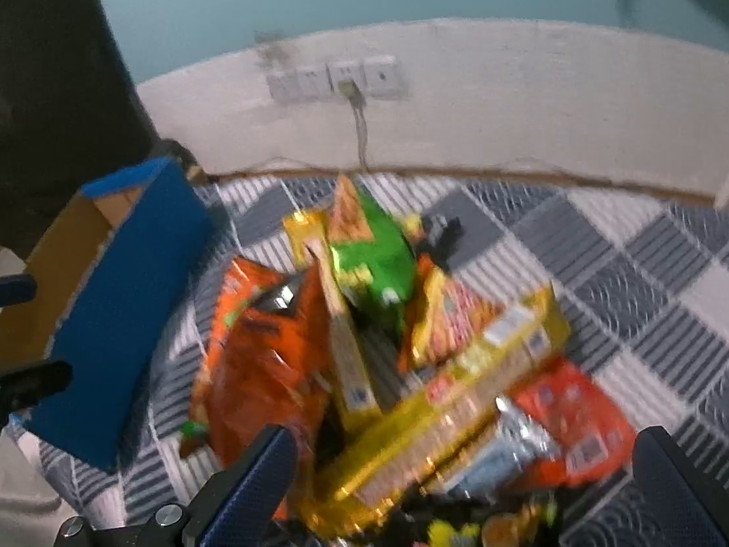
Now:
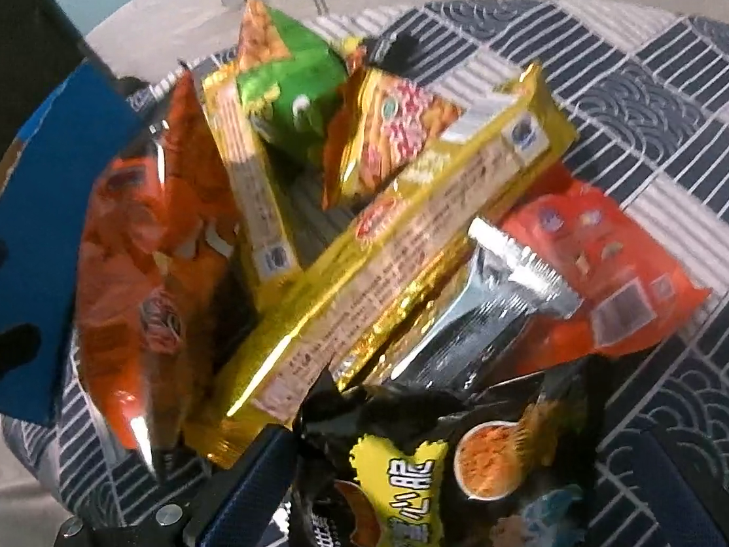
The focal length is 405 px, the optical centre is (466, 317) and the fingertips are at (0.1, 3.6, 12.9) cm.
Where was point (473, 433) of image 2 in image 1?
[492, 521]
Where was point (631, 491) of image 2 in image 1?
out of view
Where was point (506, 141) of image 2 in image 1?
[525, 346]
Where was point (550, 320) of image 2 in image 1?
[541, 460]
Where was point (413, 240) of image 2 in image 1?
[463, 406]
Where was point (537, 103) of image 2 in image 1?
[547, 319]
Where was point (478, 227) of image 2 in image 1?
[502, 402]
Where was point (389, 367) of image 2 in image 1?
[444, 481]
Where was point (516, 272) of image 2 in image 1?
[523, 430]
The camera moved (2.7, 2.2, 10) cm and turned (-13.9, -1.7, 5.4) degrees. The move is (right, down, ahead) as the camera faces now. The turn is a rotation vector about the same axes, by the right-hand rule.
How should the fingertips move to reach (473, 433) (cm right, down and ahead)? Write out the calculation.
Match in image 1: (492, 521)
Lens distortion: too large to triangulate
Estimated depth ≈ 10.5 cm
Right of the camera = (x - centre x) · depth / focal length = (473 - 466) · 10.5 / 405 = 0.2 cm
Down from the camera = (y - centre y) · depth / focal length = (433 - 317) · 10.5 / 405 = 3.0 cm
From the fingertips = (right, down, depth) - fingertips = (0.2, 3.0, 10.5) - (0.1, 3.6, 12.9) = (0.1, -0.6, -2.4) cm
Would closing now pinch that exact spot? maybe
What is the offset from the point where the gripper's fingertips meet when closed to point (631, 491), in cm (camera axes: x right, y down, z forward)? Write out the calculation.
Match in image 1: out of view, so can't triangulate
Estimated depth ≈ 14.6 cm
Right of the camera ≈ 6.8 cm
Down from the camera ≈ 7.2 cm
From the fingertips = (right, down, depth) - fingertips = (6.8, 7.2, 14.6) - (0.1, 3.6, 12.9) = (6.7, 3.6, 1.7) cm
Would closing now pinch that exact spot? no
